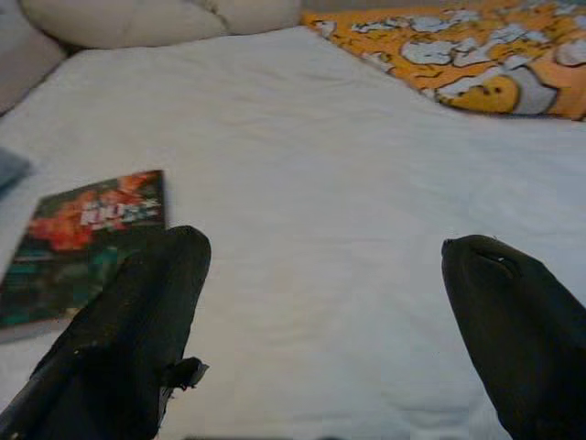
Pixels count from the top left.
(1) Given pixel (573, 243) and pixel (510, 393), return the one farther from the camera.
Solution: Pixel (573, 243).
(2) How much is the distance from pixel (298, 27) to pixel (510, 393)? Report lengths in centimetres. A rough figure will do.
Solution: ~121 cm.
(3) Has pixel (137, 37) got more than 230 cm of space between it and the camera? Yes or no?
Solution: No.
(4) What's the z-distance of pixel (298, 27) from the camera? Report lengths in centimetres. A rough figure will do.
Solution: ~111 cm.
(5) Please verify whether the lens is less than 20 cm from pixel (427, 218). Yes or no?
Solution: No.
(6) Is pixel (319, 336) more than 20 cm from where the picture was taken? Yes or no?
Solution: Yes.
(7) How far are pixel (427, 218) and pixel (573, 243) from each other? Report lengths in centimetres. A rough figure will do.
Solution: ~14 cm.
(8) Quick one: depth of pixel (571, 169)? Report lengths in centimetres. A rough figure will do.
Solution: ~46 cm.
